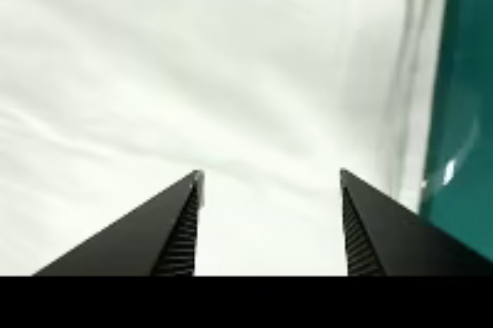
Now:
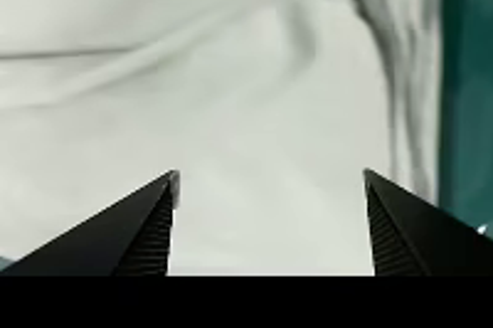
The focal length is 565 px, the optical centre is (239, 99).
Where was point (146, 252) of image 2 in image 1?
on the gripper
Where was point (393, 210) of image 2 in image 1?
on the gripper
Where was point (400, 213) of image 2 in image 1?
on the gripper
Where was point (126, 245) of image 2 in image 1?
on the gripper
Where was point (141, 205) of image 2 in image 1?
on the gripper
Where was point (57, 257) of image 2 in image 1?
on the gripper
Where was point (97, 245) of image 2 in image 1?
on the gripper
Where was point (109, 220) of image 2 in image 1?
on the gripper
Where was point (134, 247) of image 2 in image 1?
on the gripper
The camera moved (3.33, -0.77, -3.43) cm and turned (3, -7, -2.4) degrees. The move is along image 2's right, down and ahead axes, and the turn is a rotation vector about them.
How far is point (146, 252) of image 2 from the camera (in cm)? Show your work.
In image 1: it moves with the camera, so can't triangulate
Depth ≈ 13.9 cm
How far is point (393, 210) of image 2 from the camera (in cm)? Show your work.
In image 1: it moves with the camera, so can't triangulate
Depth ≈ 13.5 cm
